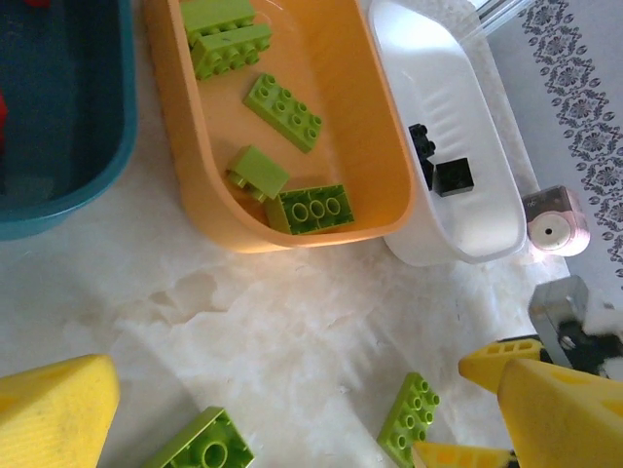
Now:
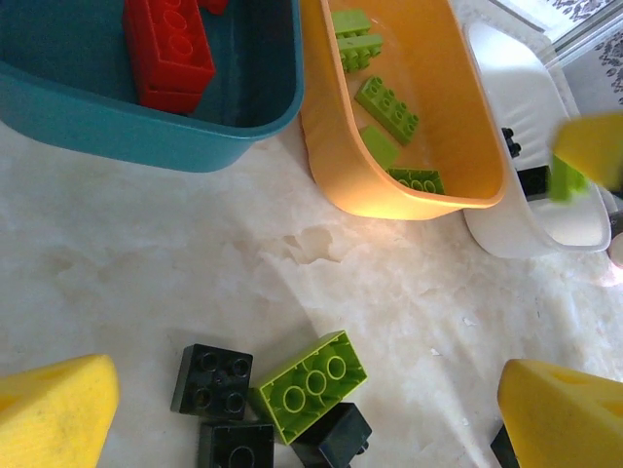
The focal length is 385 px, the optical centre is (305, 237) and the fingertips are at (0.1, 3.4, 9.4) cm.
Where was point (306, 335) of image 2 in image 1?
[184, 413]
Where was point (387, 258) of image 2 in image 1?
[287, 294]
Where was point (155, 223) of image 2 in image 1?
out of view
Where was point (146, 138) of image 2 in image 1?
out of view
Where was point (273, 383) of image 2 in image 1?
out of view
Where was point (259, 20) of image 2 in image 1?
[94, 18]
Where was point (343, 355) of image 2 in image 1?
[223, 437]
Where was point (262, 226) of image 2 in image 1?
[120, 288]
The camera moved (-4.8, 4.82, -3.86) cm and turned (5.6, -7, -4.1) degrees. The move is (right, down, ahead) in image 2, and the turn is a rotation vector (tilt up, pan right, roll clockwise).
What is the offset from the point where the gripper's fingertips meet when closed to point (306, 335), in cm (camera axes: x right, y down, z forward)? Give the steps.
Match in image 1: (184, 413)
Lens distortion: small
Without the rotation = (184, 413) rotated by (-5.6, 7, 4.1) degrees = (216, 446)
Disparity in y = 446 - 335 = 111 px
Pixels from centre = 446 - 237 = 209 px
Depth = (focal length * move down - pixels from centre * move ahead) / disparity = (385 * 4.82 - 209 * (-3.86)) / 111 = (1855.7 - (-806.74)) / 111 = 2662.44 / 111 = 24.0 cm
Right of the camera = (x - centre x) * depth / focal length = (306 - 305) * 24.0 / 385 = 0.1 cm
Down from the camera = (y - centre y) * depth / focal length = (335 - 237) * 24.0 / 385 = 6.1 cm
From the fingertips = (right, down, depth) - fingertips = (0.1, 6.1, 24.0) - (0.1, 3.4, 9.4) = (0.0, 2.7, 14.6) cm
Between the fingers? no
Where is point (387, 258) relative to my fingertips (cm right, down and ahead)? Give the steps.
Match in image 1: (287, 294)
Lens distortion: small
Without the rotation = (287, 294) rotated by (-5.6, 7, 4.1) degrees = (329, 333)
Disparity in y = 333 - 258 = 75 px
Pixels from centre = 333 - 237 = 96 px
Depth = (focal length * move down - pixels from centre * move ahead) / disparity = (385 * 4.82 - 96 * (-3.86)) / 75 = (1855.7 - (-370.56)) / 75 = 2226.26 / 75 = 29.7 cm
Right of the camera = (x - centre x) * depth / focal length = (387 - 305) * 29.7 / 385 = 6.3 cm
Down from the camera = (y - centre y) * depth / focal length = (258 - 237) * 29.7 / 385 = 1.6 cm
From the fingertips = (right, down, depth) - fingertips = (6.3, 1.6, 29.7) - (0.1, 3.4, 9.4) = (6.2, -1.8, 20.3) cm
Between the fingers? no
